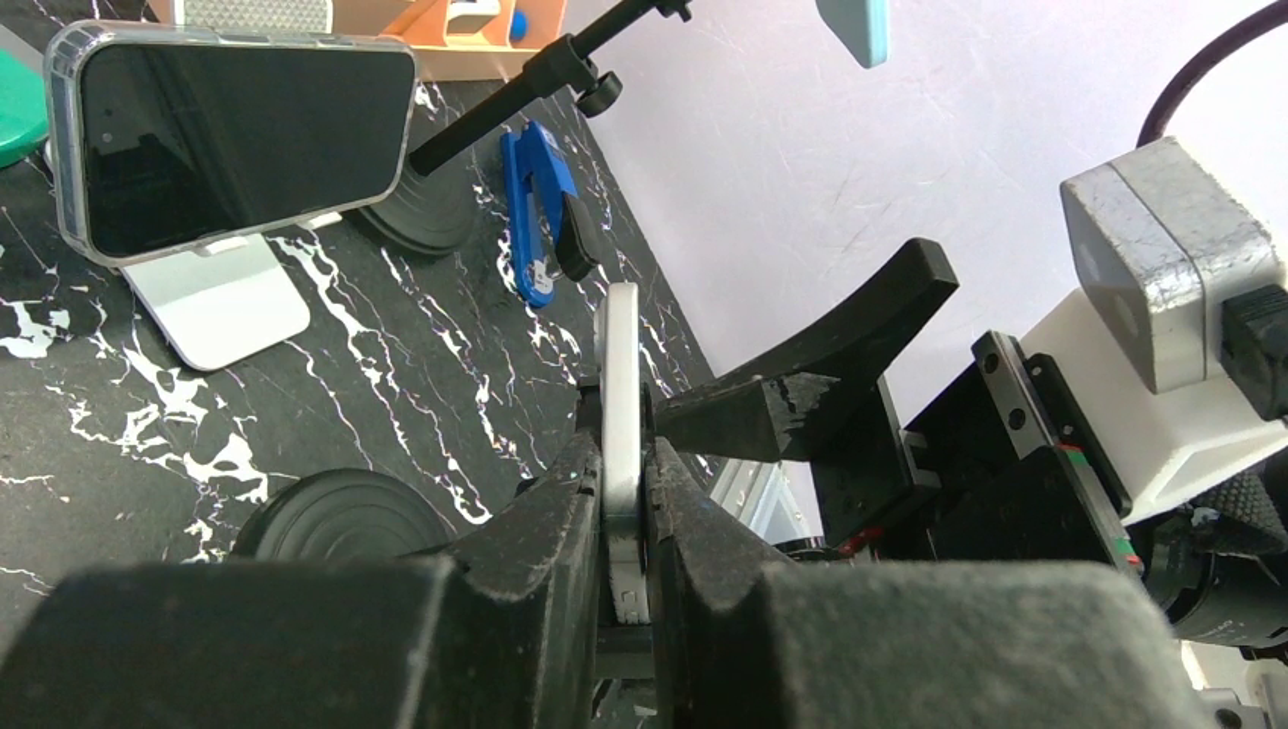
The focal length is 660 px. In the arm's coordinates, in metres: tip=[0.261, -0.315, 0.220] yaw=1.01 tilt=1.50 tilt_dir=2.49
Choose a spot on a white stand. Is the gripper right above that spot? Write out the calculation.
White stand: at (225, 304)
Spot straight below the gripper: (182, 588)
Error right in the image ≈ -0.028 m, after correcting for the viewing angle (in raw pixels, the point is right of the landing spot)
Error up in the image ≈ 0.120 m
Image right, in the arm's axes = (cos(yaw), sin(yaw)) = (cos(1.01), sin(1.01)) = (0.532, 0.847)
Image up, in the arm's axes = (-sin(yaw), cos(yaw)) = (-0.847, 0.532)
Move = error right · image right + error up · image up = -0.028 · (0.532, 0.847) + 0.120 · (-0.847, 0.532) = (-0.117, 0.040) m
Goal = tip + move = (0.261, -0.315) + (-0.117, 0.040) = (0.144, -0.275) m
Distance to move = √((-0.117)² + 0.040²) = 0.124 m
Lined up (within 0.02 m)? 0.124 ≥ 0.02, so no
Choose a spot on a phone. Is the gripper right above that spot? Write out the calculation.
Phone: at (230, 132)
Spot straight below the gripper: (182, 588)
Error right in the image ≈ -0.073 m, after correcting for the viewing angle (in raw pixels, the point is right of the landing spot)
Error up in the image ≈ 0.128 m
Image right, in the arm's axes = (cos(yaw), sin(yaw)) = (cos(1.01), sin(1.01)) = (0.532, 0.847)
Image up, in the arm's axes = (-sin(yaw), cos(yaw)) = (-0.847, 0.532)
Move = error right · image right + error up · image up = -0.073 · (0.532, 0.847) + 0.128 · (-0.847, 0.532) = (-0.147, 0.006) m
Goal = tip + move = (0.261, -0.315) + (-0.147, 0.006) = (0.114, -0.309) m
Distance to move = √((-0.147)² + 0.006²) = 0.147 m
Lined up (within 0.02 m)? 0.147 ≥ 0.02, so no
